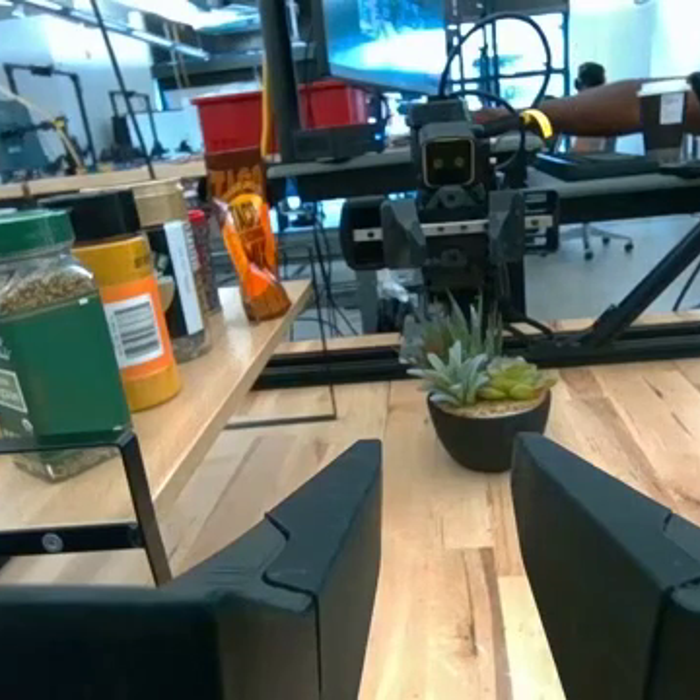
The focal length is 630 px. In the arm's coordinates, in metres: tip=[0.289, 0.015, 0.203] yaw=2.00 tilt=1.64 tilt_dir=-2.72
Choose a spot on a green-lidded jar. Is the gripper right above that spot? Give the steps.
Green-lidded jar: pixel (30, 302)
Where the gripper would land: below the picture
Gap right in the picture ≈ -0.151 m
Gap up in the picture ≈ 0.136 m
Picture right, in the arm's axes = (cos(yaw), sin(yaw)) = (cos(2.00), sin(2.00)) = (-0.416, 0.909)
Picture up, in the arm's axes = (-sin(yaw), cos(yaw)) = (-0.909, -0.416)
Move = gap right × picture right + gap up × picture up = -0.151 × (-0.416, 0.909) + 0.136 × (-0.909, -0.416) = (-0.061, -0.194) m
Target = tip + move = (0.289, 0.015) + (-0.061, -0.194) = (0.228, -0.179) m
Distance to move = √((-0.061)² + (-0.194)²) = 0.203 m
Lined up (within 0.02 m)? 0.203 ≥ 0.02, so no
